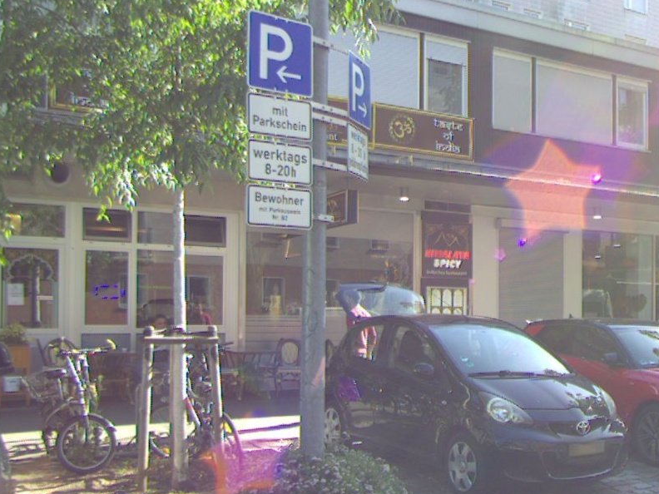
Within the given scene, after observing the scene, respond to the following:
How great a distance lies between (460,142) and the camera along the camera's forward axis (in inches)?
535

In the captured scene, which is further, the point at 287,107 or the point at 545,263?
the point at 545,263

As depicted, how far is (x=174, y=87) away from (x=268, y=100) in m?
2.62

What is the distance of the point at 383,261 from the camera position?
16.1 metres

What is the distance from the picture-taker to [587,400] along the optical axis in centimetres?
642

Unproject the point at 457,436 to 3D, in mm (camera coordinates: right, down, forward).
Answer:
(1062, 1500, 6604)

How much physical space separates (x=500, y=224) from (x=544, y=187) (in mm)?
2130

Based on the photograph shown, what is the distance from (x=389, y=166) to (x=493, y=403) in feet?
22.5

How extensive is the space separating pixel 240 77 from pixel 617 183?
14.7 metres

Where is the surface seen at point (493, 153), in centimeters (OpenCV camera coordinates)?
(329, -180, 1622)

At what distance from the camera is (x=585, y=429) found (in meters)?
6.43

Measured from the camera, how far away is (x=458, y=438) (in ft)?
21.3

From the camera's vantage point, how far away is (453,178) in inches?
539

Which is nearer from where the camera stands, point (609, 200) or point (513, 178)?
point (513, 178)

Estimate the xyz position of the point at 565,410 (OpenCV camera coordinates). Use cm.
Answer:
(195, 129, 651)

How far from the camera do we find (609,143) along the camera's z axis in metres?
17.6

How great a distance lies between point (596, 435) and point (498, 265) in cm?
994

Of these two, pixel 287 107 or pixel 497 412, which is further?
pixel 497 412

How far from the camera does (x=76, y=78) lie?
25.5 ft

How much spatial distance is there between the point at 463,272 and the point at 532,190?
2132mm

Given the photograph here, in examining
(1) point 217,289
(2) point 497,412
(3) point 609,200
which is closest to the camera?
(2) point 497,412

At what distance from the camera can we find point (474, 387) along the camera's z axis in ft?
21.6

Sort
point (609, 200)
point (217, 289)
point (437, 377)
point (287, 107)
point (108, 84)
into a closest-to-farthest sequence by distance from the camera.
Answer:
point (287, 107) → point (437, 377) → point (108, 84) → point (217, 289) → point (609, 200)
